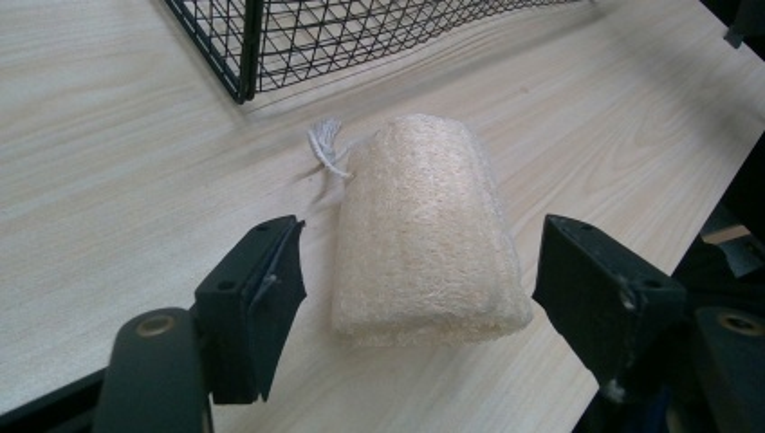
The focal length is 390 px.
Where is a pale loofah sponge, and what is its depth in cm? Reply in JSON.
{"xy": [428, 291], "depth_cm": 11.0}
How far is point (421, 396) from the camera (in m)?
0.158
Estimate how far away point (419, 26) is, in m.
0.260
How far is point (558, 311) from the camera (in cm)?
9.2
